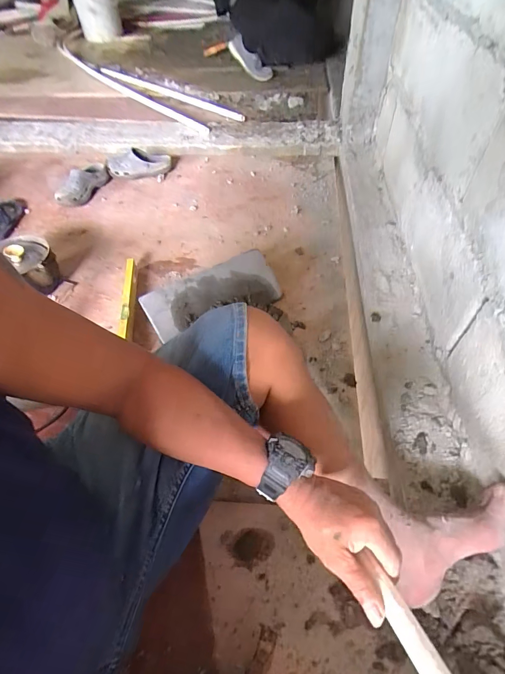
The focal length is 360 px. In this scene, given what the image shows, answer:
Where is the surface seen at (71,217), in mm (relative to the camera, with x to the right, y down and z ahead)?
(-627, -414, 1246)

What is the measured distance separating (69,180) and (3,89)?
133.7 cm

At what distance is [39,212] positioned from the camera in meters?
1.25

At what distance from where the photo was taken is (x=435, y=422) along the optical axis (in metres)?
0.67

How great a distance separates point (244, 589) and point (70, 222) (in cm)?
120.5

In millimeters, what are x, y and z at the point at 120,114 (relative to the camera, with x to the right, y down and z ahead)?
(-724, -1214, 1962)

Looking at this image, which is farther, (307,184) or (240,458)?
(307,184)

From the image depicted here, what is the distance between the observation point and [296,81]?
1895 millimetres

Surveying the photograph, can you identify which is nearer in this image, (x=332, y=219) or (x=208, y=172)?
(x=332, y=219)

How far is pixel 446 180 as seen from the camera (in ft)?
2.41

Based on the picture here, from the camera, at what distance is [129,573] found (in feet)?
1.21

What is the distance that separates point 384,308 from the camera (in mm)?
851

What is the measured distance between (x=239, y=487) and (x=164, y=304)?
0.44 metres

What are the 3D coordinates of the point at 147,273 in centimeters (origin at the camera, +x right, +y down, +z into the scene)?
(-30.1, -18.1, 102.9)

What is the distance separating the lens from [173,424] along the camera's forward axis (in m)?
0.35

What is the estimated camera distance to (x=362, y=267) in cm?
102.6

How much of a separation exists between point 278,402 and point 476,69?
79.1cm

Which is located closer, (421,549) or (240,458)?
(240,458)

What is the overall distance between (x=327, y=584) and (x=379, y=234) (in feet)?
2.93

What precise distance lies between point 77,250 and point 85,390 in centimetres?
94.6

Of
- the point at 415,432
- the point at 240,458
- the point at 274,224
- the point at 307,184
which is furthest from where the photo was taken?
the point at 307,184

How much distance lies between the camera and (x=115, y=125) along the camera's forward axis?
1692 mm

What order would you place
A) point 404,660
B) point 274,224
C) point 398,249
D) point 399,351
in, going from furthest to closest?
1. point 274,224
2. point 398,249
3. point 399,351
4. point 404,660
